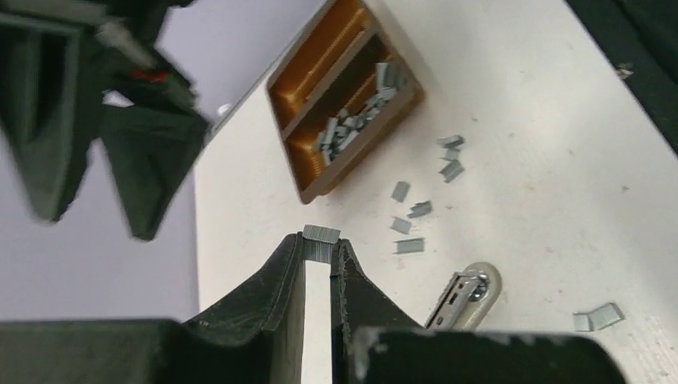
Prompt: Would you say pixel (472, 86) lies more than 20 cm from where the camera is?
Response: Yes.

Prompt: please estimate depth for pixel (152, 297)
Response: Around 72.3 cm.

Prompt: Depth estimate for pixel (306, 43), please.
Response: Around 61.4 cm.

Prompt: Could you estimate how far pixel (37, 194) is from the camera?
Response: Around 18.1 cm.

